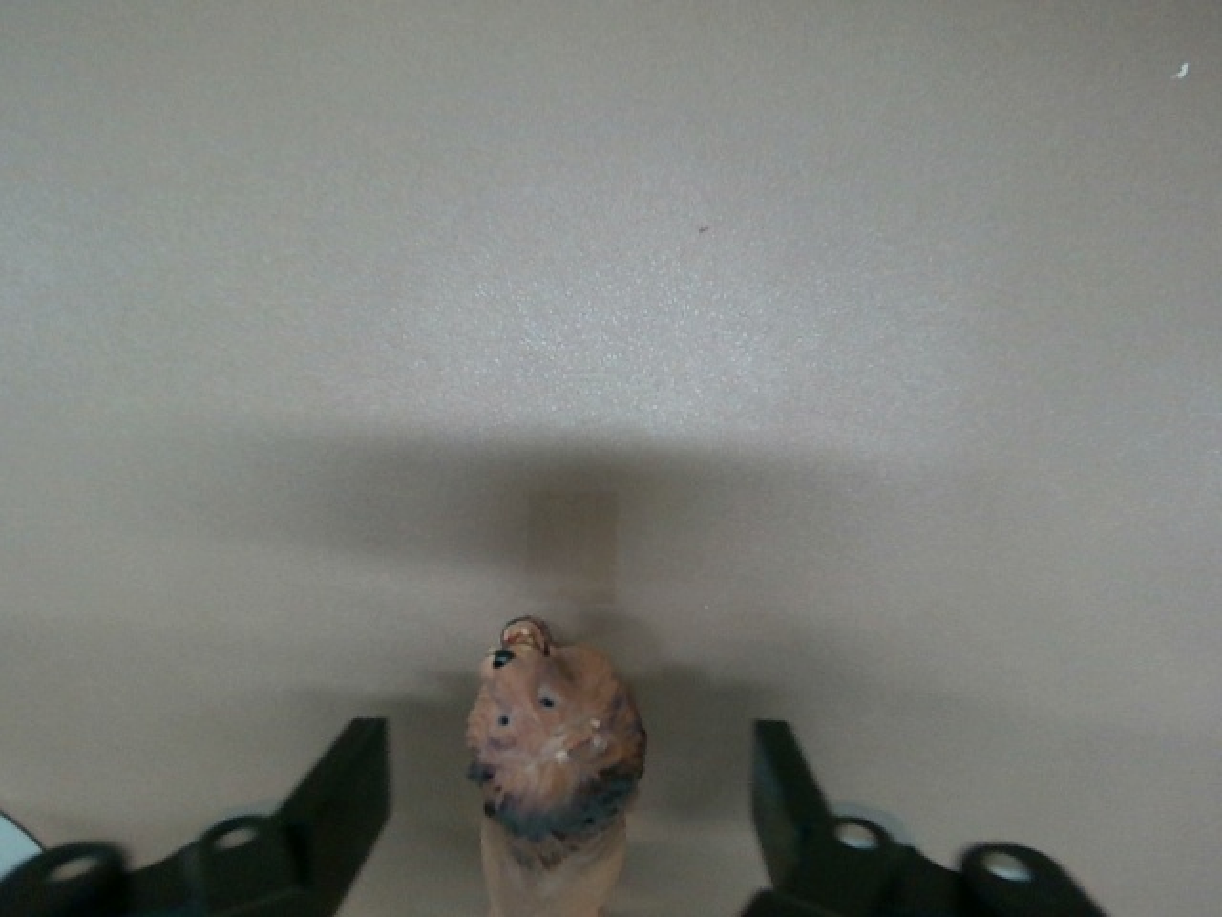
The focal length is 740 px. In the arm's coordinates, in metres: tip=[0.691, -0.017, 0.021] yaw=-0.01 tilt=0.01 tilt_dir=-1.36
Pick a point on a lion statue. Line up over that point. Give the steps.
Lion statue: pixel (554, 742)
Going straight down, the gripper lands at: (570, 746)
Gap right in the picture: about 0.000 m
Gap up in the picture: about 0.019 m
Picture right, in the arm's axes = (cos(yaw), sin(yaw)) = (cos(-0.01), sin(-0.01)) = (1.000, -0.010)
Picture up, in the arm's axes = (-sin(yaw), cos(yaw)) = (0.010, 1.000)
Move = gap right * picture right + gap up * picture up = 0.000 * (1.000, -0.010) + 0.019 * (0.010, 1.000) = (0.000, 0.019) m
Goal = tip + move = (0.691, -0.017) + (0.000, 0.019) = (0.691, 0.002) m
Length of the move = sqrt(0.000^2 + 0.019^2) = 0.019 m
Lined up already (within 0.02 m)? 0.019 < 0.02, so yes
